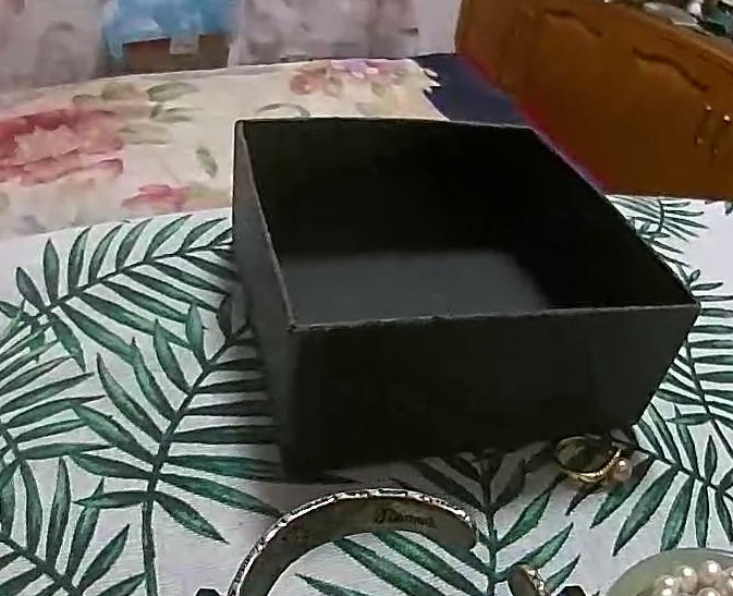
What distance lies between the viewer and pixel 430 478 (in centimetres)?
19.7

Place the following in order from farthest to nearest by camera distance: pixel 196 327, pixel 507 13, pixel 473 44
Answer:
pixel 473 44 > pixel 507 13 > pixel 196 327

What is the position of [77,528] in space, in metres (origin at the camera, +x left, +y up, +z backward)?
(0.081, -0.061, -0.166)

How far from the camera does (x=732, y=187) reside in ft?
4.402

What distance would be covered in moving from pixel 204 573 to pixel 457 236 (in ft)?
0.626

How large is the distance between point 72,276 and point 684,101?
1540mm

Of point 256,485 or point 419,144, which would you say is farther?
point 419,144

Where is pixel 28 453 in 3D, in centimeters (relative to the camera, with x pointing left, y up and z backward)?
(10.5, -4.4, -18.4)

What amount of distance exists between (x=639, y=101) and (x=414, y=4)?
0.922 m

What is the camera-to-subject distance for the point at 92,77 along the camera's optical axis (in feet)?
6.113

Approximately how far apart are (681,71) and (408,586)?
5.242 ft

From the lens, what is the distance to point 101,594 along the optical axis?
0.152 meters

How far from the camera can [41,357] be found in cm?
21.6

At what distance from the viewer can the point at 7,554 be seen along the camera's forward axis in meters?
0.156

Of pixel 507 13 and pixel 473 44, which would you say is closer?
pixel 507 13

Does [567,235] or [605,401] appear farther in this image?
[567,235]

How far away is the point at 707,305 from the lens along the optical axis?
300 mm

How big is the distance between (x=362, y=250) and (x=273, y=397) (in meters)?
0.115

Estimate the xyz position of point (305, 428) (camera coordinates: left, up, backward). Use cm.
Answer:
(1.6, -3.5, -17.7)

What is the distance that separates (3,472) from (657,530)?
20.6 centimetres

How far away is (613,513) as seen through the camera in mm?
193

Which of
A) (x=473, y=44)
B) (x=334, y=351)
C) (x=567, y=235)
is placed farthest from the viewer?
(x=473, y=44)

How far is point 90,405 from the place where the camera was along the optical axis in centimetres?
20.3
